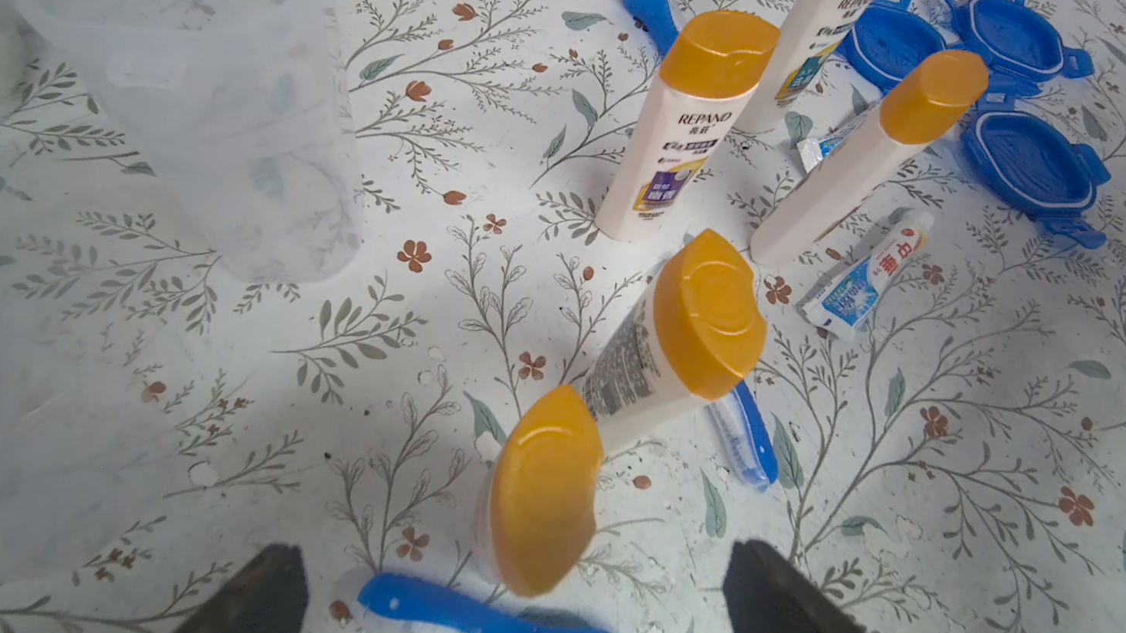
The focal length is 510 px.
Jaw opening for the yellow-orange cap at <707, 318>? No need to be exact.
=> 3 cm
Which one's nearer, the lid at <559, 539> or the white bottle at <717, 60>?
=> The lid
how far away is the yellow-orange cap at <707, 318> from the camera in this shot
No need to be exact.
=> 13 cm
